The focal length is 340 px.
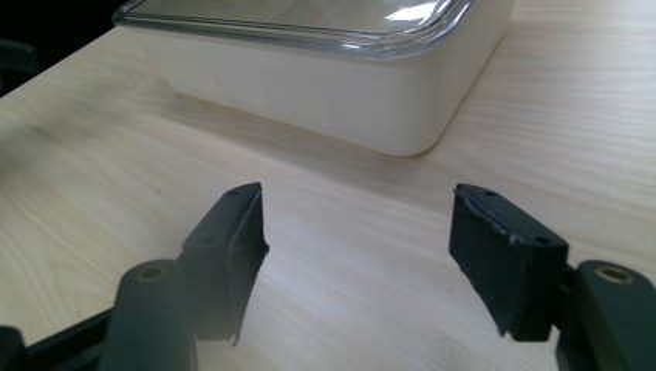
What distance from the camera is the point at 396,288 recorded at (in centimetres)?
16.4

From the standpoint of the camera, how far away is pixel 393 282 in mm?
166

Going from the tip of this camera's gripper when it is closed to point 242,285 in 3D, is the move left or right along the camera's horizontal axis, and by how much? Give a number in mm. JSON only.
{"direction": "left", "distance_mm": 29}

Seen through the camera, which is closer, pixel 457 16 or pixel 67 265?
pixel 457 16

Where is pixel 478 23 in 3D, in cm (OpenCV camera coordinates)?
(8.8, -9.4, 19.5)

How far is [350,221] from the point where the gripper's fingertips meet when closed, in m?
0.084

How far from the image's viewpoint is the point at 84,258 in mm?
227

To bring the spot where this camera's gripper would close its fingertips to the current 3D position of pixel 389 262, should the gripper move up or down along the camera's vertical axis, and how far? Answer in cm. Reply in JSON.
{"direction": "down", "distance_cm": 3.3}

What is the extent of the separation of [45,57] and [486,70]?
2.328ft

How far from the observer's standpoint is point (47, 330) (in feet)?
0.645

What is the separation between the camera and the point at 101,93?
0.395m

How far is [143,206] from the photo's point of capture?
0.246 metres

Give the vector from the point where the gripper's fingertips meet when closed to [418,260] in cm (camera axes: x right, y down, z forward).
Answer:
(3.7, 3.2, 5.8)

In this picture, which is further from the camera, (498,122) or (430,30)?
(498,122)

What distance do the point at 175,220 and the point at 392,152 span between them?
0.152 m

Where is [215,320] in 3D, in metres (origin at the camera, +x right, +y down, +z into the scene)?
(-0.024, 0.029, 0.072)

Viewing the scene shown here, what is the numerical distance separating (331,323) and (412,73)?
4.93 inches

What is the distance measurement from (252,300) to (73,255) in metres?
0.148

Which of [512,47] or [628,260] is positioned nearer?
[628,260]

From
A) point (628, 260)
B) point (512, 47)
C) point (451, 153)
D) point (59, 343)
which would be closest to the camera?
point (59, 343)

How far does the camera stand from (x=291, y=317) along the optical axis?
0.166 meters

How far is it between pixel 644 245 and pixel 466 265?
0.118 m

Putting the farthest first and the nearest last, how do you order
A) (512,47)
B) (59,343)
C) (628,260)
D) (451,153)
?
(512,47), (451,153), (628,260), (59,343)

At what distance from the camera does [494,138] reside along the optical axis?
0.209 metres

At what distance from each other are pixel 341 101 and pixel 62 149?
304 mm

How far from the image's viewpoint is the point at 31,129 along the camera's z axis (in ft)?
1.256

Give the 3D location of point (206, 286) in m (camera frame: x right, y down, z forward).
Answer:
(-0.025, 0.021, 0.069)
